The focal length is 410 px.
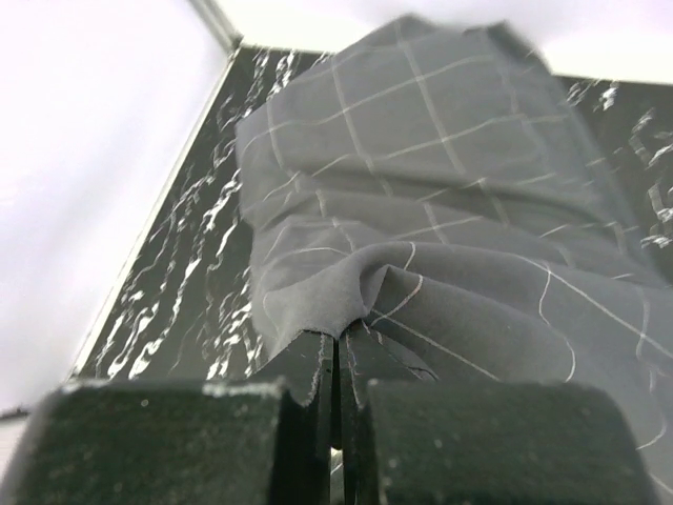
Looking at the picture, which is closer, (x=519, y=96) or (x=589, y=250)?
(x=589, y=250)

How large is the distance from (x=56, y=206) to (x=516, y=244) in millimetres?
615

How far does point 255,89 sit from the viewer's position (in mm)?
694

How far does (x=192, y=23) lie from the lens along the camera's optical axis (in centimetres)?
70.3

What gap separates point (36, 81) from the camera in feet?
1.706

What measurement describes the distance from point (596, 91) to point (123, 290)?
2.383 ft

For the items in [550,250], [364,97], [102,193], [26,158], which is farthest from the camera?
[102,193]

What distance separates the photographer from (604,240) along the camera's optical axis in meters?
0.438

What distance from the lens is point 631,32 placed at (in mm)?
481

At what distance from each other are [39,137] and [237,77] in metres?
0.321

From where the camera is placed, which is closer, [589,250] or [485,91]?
[589,250]

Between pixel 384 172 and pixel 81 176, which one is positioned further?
pixel 81 176

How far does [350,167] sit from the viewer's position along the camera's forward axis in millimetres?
445

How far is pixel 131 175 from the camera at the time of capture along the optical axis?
0.683m

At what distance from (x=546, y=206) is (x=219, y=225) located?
17.56 inches

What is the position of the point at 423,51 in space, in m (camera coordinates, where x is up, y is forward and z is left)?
(0.265, 0.527, -0.106)

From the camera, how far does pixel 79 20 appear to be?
54.5 centimetres

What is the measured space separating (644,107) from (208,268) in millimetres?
606

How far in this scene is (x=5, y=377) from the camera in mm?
592

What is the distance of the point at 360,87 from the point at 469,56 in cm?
14.8

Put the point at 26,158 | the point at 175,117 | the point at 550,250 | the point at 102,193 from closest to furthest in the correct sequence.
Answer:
the point at 550,250
the point at 26,158
the point at 102,193
the point at 175,117

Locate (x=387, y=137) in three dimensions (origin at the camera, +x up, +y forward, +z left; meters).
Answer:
(0.135, 0.465, -0.053)

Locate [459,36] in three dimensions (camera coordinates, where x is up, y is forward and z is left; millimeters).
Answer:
(292, 541, -157)
